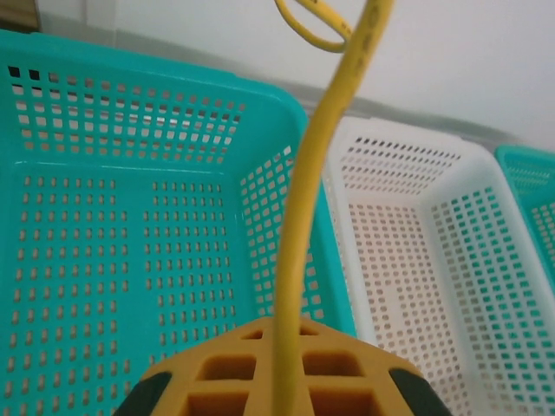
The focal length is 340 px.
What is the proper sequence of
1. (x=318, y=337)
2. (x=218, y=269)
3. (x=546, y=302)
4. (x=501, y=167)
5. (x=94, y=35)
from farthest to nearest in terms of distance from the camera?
1. (x=501, y=167)
2. (x=546, y=302)
3. (x=94, y=35)
4. (x=218, y=269)
5. (x=318, y=337)

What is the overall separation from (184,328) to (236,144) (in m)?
0.171

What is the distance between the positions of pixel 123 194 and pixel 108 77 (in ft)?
0.337

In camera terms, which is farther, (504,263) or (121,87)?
(504,263)

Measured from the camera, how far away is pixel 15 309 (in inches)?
9.29

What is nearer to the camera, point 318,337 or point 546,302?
point 318,337

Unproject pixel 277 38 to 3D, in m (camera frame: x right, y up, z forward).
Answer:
(0.003, 0.181, 0.364)

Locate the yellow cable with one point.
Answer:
(299,234)

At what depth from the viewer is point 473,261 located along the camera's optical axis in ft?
1.360

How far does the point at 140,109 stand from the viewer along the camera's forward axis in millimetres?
268

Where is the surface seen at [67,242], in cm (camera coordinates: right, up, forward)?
(-16.4, -2.9, 26.6)

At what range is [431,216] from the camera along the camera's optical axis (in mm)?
460

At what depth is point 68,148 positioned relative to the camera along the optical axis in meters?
0.277

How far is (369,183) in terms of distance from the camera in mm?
412

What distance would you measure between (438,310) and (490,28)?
33.2 centimetres

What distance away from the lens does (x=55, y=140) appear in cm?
26.9

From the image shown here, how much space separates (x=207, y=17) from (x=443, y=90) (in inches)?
13.25

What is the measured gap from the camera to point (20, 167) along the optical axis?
0.268 m
